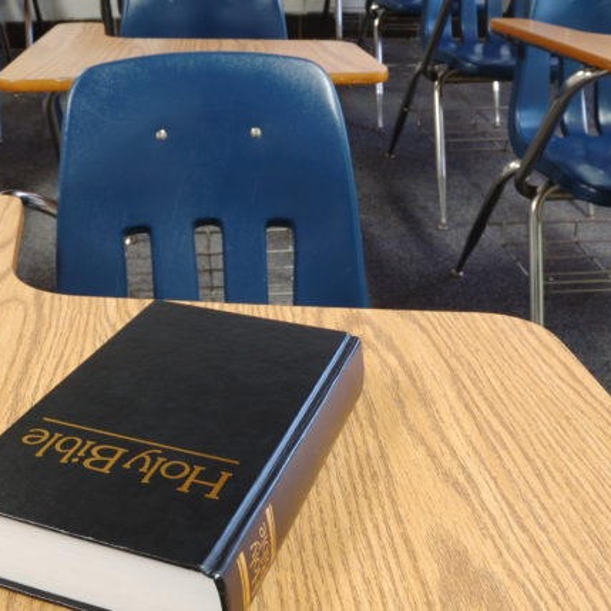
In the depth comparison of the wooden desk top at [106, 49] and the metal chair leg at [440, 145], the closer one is the wooden desk top.
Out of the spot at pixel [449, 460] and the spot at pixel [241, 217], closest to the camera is the spot at pixel [449, 460].
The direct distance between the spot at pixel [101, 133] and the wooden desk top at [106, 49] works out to 24.5 in.
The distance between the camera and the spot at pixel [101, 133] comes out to 34.0 in.
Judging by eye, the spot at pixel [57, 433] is 20.3 in from the camera.
